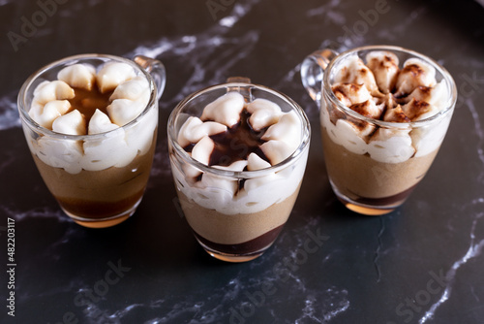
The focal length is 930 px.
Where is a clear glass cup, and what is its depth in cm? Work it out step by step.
Position in the image: (255, 191)
Edge pixels: (229, 79), (241, 261)
Size in pixels = √((241 − 229)² + (261 − 79)²) = 182 px
True size ≈ 8.9 cm
Depth = focal length × true size ÷ size in pixels = 930 × 8.9 ÷ 182 = 45.5 cm
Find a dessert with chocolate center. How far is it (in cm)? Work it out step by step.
Position in the image: (238, 173)
Edge pixels: (226, 260), (254, 99)
Size in pixels = √((254 − 226)² + (260 − 99)²) = 163 px
True size ≈ 8.0 cm
Depth = focal length × true size ÷ size in pixels = 930 × 8.0 ÷ 163 = 45.6 cm
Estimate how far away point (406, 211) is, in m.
0.523
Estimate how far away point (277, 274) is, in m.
0.488
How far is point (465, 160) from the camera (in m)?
0.551
